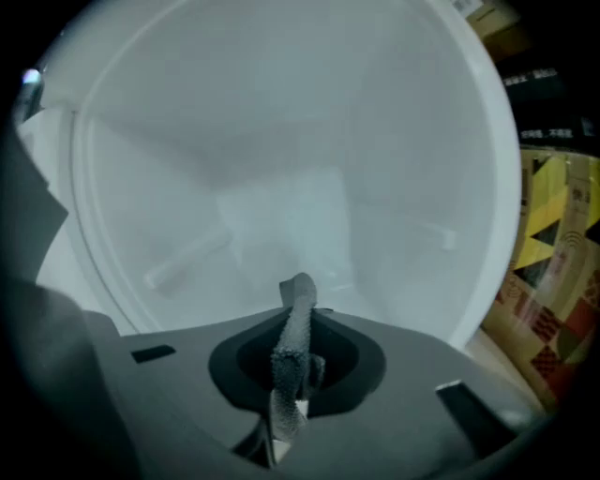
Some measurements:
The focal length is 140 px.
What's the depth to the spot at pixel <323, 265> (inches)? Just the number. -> 9.3
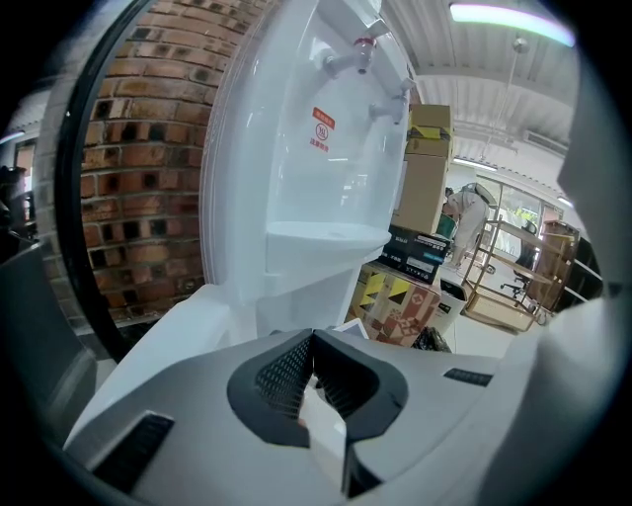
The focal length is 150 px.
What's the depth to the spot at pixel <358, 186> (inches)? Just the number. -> 8.8
